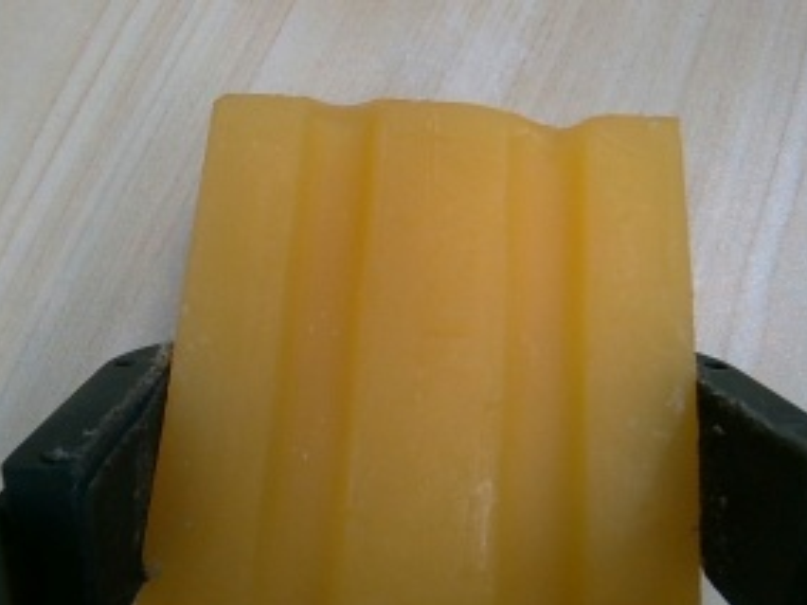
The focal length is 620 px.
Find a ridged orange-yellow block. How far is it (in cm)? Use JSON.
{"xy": [436, 384], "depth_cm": 7.4}
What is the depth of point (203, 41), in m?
0.133
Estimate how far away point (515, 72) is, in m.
0.128
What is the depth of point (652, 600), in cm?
7.0
